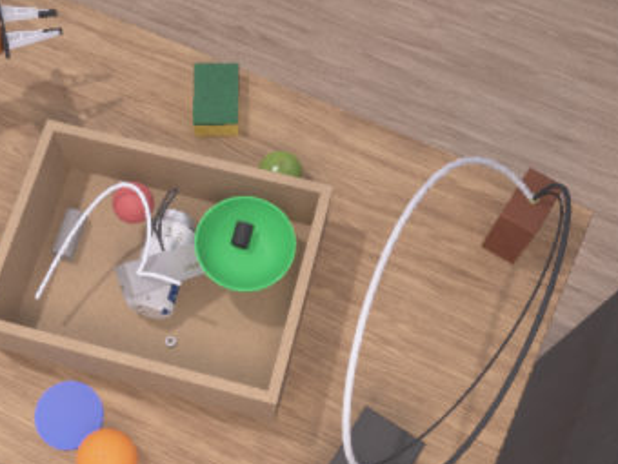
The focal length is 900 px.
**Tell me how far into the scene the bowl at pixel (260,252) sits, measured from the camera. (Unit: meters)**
The distance between the camera and the bowl at pixel (260,252) comes out to 1.22 meters.

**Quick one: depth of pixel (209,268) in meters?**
The camera sees pixel (209,268) at a depth of 1.19 meters.

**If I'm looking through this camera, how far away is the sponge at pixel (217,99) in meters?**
The sponge at pixel (217,99) sits 1.33 meters from the camera.

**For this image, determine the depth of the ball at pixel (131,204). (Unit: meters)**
Judging by eye, the ball at pixel (131,204) is 1.18 meters from the camera.

